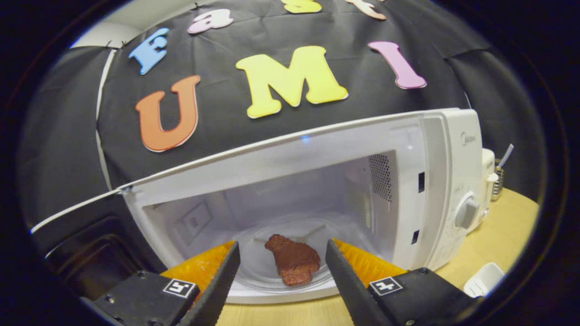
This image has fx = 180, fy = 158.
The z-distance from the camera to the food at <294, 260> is 23.5 centimetres.
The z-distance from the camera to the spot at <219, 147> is 58.7 centimetres.
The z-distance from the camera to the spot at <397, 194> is 15.9 centimetres.
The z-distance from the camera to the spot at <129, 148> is 52.7 centimetres.
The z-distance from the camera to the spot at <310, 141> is 13.6 centimetres.
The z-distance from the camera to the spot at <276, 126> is 60.5 centimetres.
